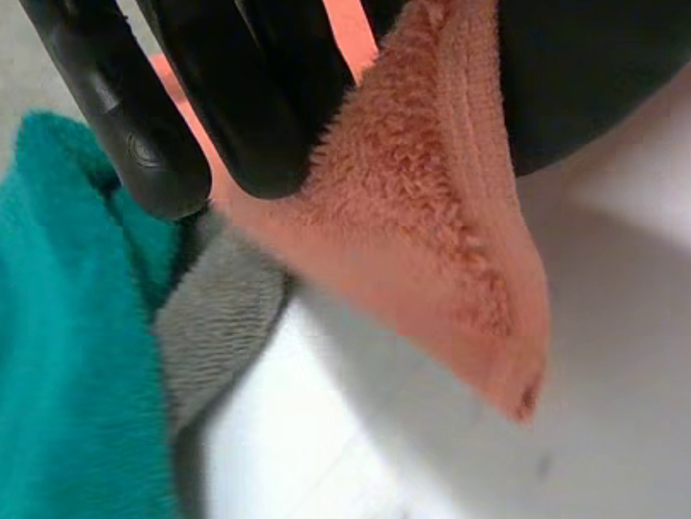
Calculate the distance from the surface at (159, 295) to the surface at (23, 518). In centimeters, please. 8.9 centimetres.
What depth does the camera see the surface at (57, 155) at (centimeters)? 26.5 centimetres.
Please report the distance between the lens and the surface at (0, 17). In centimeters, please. 58.3 centimetres.
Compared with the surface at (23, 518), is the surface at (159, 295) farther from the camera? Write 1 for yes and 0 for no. 1
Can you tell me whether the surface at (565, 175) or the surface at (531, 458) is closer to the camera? The surface at (531, 458).
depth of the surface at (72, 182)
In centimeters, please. 26.4 centimetres.
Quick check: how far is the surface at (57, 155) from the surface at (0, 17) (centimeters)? 41.2 centimetres.
